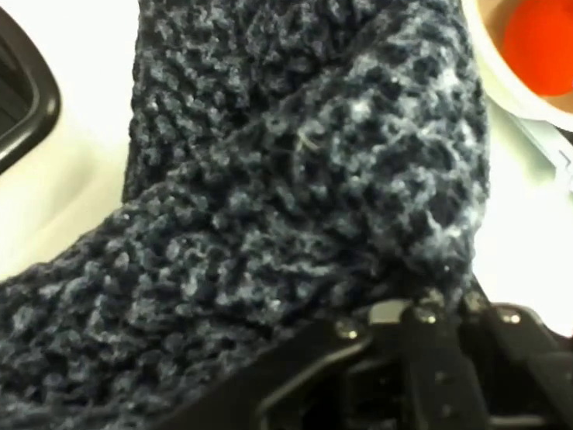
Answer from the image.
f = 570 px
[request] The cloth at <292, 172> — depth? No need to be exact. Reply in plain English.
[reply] From the lens, the cloth at <292, 172> is about 14 cm away.
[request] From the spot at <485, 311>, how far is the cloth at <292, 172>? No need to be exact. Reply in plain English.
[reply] distance from the spot at <485, 311> to the cloth at <292, 172> is roughly 6 cm
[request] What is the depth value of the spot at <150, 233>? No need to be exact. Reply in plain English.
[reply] Looking through the camera, the spot at <150, 233> is about 16 cm away.
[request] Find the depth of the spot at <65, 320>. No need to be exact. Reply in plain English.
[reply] The spot at <65, 320> appears at a camera distance of 16 cm.
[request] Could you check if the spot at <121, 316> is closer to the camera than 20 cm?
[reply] Yes
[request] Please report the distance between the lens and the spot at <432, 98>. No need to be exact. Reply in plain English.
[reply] The range from the camera to the spot at <432, 98> is 14 cm.
